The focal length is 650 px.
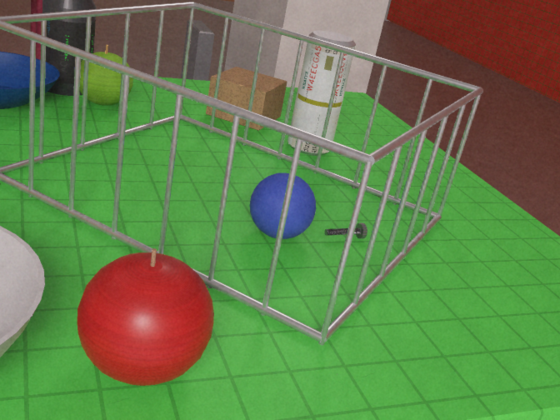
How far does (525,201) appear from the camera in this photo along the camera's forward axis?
2449 millimetres

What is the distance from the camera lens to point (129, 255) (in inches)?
14.71

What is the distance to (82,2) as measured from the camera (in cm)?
75.2

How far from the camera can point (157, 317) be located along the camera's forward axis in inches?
13.40

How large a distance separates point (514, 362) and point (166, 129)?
456 mm

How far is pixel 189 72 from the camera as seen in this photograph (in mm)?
1925

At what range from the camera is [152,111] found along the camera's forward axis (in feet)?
2.395

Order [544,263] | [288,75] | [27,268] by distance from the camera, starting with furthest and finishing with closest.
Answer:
[288,75] > [544,263] > [27,268]

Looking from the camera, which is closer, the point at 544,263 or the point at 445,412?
the point at 445,412

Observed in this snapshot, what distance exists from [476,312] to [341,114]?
0.467 m

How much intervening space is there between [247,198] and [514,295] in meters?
0.254

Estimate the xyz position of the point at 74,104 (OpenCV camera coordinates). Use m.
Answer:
(-0.155, -0.079, 0.489)

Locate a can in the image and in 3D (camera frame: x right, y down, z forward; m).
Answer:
(320,88), at (0.045, -0.134, 0.720)

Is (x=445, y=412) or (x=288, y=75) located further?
(x=288, y=75)

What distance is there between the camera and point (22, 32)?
0.492m

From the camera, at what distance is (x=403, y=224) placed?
637 millimetres

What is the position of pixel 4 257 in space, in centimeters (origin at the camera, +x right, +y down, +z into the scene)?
(-17.0, 2.9, 40.0)

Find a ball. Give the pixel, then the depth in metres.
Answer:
(272,202), 0.531 metres

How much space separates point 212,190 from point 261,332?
218 mm

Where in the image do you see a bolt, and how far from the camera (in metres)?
[358,232], 0.588 metres
